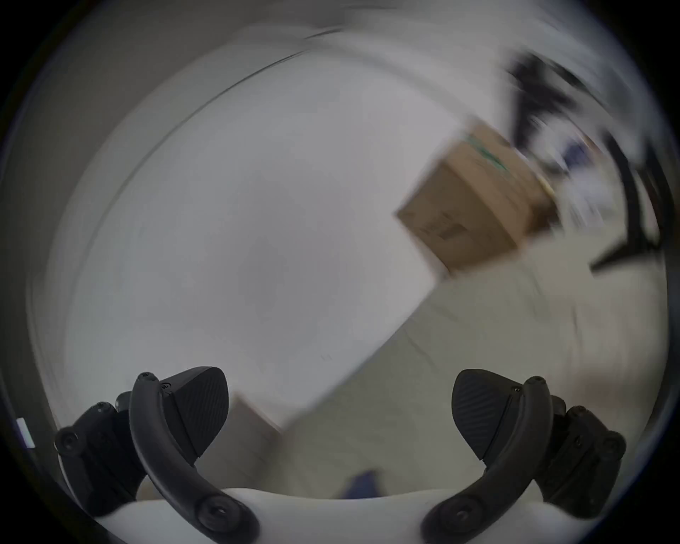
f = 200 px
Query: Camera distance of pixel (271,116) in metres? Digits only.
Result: 1.214
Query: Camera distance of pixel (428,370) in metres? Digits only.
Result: 0.594
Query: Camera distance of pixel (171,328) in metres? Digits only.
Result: 1.039
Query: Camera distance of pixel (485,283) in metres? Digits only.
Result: 0.713
